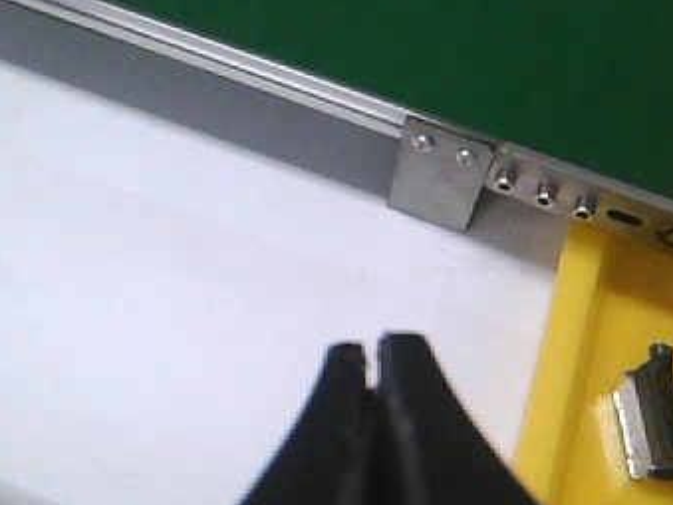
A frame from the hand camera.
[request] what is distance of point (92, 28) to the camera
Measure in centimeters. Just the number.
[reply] 35.6
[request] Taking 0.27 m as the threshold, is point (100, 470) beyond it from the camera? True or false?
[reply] true
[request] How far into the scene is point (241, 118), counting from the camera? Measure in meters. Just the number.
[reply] 0.407
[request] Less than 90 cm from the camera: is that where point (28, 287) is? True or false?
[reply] true
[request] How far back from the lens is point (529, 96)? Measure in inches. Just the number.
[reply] 13.3
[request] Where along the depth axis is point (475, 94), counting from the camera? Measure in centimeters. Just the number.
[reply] 33.6
